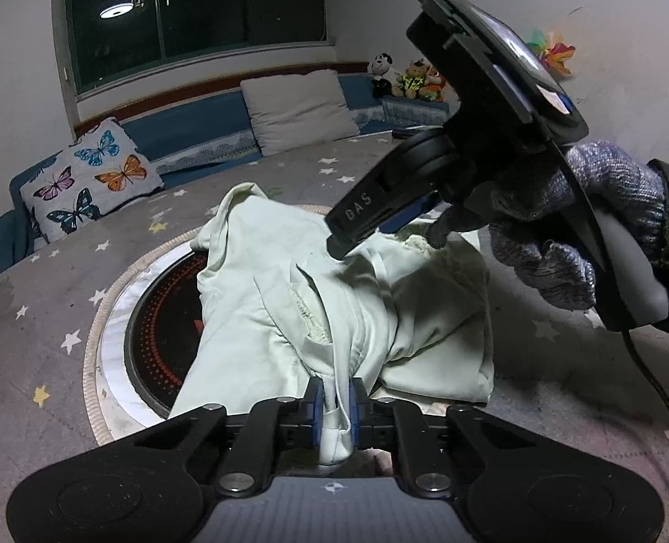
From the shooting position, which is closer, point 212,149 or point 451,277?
point 451,277

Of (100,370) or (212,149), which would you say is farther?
(212,149)

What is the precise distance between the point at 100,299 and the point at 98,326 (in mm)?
40

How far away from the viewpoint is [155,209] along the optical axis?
42.5 cm

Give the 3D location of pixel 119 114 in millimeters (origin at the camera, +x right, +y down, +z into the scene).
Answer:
(-1272, -974, 1557)

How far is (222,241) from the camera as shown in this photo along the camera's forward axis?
29.8cm

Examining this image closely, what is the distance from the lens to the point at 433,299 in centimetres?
19.7

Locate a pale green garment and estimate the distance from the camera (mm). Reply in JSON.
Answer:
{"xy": [343, 312], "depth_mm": 178}

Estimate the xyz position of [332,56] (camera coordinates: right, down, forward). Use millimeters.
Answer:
(-17, -1848, 2453)

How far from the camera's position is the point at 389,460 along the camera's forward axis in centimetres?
14.9

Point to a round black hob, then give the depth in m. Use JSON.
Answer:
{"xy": [166, 320], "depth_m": 0.248}

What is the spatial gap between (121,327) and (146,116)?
1.672 meters

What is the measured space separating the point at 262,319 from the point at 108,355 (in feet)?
0.464

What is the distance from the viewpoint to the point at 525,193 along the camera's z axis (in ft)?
0.378

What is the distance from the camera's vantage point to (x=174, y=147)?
60.87 inches

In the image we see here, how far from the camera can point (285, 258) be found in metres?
0.272

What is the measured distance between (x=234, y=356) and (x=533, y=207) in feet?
0.533

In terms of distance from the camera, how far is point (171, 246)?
336mm

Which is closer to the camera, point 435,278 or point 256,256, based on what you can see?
point 435,278
